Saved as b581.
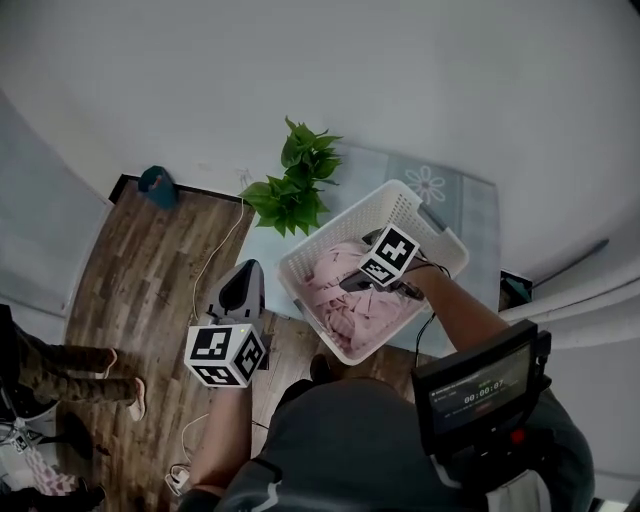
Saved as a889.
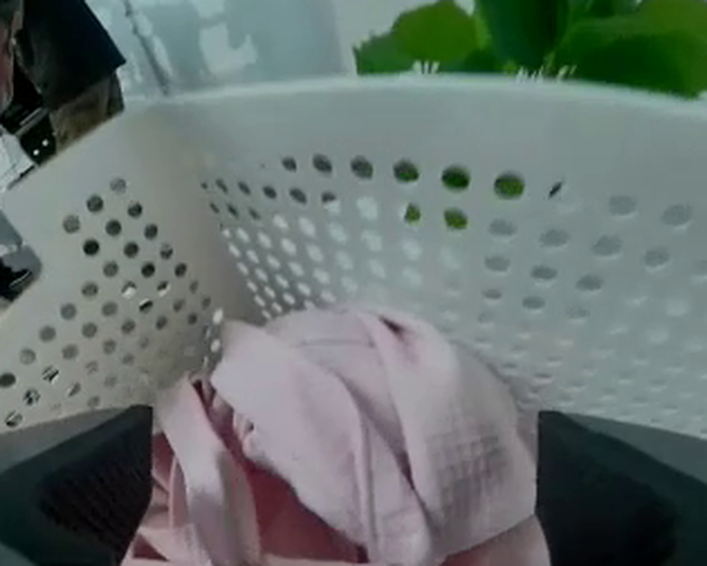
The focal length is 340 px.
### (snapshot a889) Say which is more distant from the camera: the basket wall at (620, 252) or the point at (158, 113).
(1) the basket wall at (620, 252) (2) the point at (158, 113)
(2)

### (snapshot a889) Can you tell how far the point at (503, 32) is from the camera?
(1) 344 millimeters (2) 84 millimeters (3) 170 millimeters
(3)

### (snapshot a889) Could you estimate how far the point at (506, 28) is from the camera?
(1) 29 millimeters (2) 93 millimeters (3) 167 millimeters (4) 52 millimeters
(3)

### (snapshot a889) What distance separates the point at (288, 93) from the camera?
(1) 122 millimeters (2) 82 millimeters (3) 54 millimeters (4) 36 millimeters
(1)

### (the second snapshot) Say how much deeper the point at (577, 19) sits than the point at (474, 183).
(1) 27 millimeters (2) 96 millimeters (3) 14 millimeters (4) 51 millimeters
(1)

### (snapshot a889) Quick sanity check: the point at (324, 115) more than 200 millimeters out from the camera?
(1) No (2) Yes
(1)

